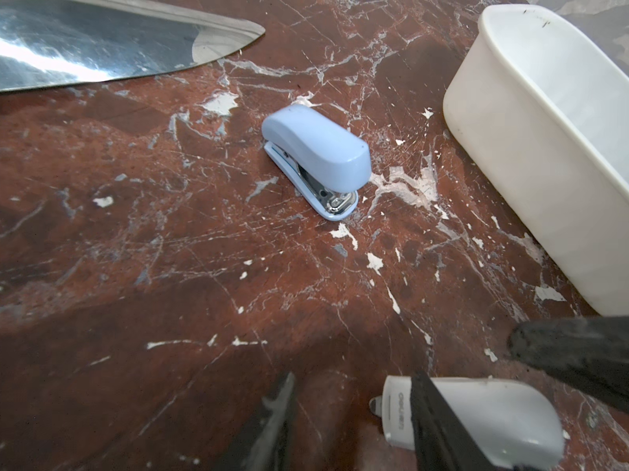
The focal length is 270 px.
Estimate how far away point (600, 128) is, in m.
0.251
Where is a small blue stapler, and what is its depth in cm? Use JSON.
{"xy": [320, 156], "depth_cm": 12.2}
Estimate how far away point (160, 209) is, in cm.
12.1
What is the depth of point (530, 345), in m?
0.082
